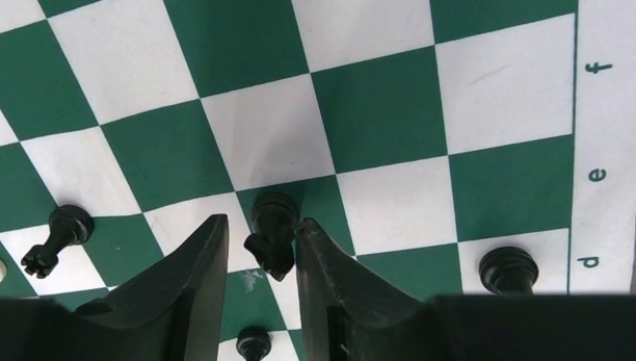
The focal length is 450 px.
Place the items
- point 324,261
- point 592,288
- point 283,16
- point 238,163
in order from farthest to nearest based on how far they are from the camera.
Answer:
point 592,288
point 238,163
point 283,16
point 324,261

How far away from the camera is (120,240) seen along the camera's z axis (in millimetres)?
176

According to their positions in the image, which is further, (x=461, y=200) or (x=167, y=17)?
(x=461, y=200)

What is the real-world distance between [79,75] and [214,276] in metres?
0.086

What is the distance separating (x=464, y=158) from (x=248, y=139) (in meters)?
0.071

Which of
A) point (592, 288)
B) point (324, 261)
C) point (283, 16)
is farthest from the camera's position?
point (592, 288)

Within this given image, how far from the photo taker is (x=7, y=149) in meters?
0.156

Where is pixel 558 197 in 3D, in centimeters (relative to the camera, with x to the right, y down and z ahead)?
(8.0, 0.5, 15.9)

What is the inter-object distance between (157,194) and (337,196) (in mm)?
67

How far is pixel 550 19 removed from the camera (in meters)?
0.129

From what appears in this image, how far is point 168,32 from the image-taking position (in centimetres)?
13.2

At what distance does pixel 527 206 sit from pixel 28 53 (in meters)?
0.175

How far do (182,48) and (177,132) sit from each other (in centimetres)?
3.0

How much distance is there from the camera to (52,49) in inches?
5.33

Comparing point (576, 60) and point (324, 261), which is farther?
point (576, 60)

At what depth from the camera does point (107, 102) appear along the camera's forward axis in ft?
0.475

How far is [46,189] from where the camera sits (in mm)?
165

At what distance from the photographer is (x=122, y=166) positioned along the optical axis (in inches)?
6.21

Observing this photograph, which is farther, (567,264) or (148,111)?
(567,264)

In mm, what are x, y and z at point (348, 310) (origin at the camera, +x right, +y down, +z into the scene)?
(5, 20, 72)

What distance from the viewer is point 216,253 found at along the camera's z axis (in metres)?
0.111

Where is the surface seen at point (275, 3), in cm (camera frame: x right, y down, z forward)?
(-1.2, -5.1, 12.8)
